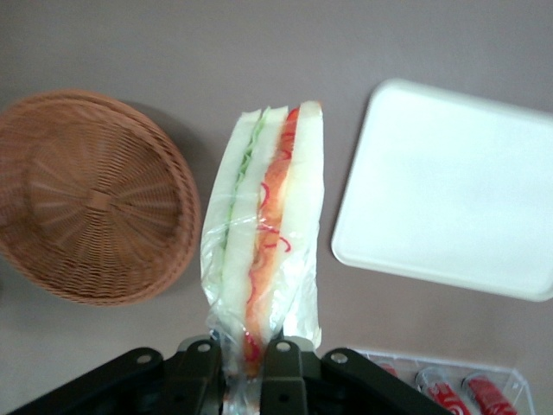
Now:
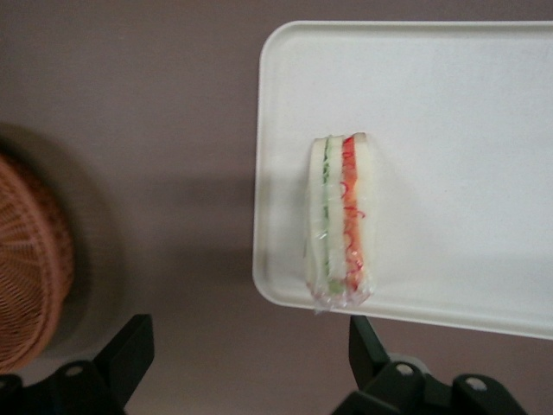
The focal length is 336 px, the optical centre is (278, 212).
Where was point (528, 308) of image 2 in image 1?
[490, 273]
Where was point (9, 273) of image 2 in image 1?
[131, 225]
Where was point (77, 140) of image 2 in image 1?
[213, 128]
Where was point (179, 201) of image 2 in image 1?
hidden
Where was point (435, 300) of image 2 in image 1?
[440, 266]
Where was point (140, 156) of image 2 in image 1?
hidden
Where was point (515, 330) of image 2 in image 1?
[480, 286]
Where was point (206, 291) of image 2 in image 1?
hidden
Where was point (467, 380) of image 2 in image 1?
on the gripper
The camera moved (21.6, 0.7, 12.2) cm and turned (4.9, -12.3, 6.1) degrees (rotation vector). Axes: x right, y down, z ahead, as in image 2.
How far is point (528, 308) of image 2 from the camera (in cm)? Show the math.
In image 1: (490, 273)
Lens distortion: small
Corrected for the turn = (490, 273) rotated by (-4.9, 12.3, -6.1) degrees = (623, 286)
Shift in x = 623 - 528 = 95 px
Pixels from centre = 623 - 278 = 345 px
Depth = (focal length · move right - pixels from centre · move ahead) / shift = (336 · 21.6 - 345 · 12.2) / 95 = (7257.6 - 4209) / 95 = 3048.6 / 95 = 32.1 cm
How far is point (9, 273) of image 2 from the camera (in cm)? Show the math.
In image 1: (131, 225)
Lens distortion: small
Corrected for the turn = (131, 225) rotated by (-4.9, 12.3, -6.1) degrees = (213, 263)
Shift in x = 213 - 9 = 204 px
Pixels from centre = 213 - 278 = -65 px
Depth = (focal length · move right - pixels from centre · move ahead) / shift = (336 · 21.6 - (-65) · 12.2) / 204 = (7257.6 - (-793)) / 204 = 8050.6 / 204 = 39.5 cm
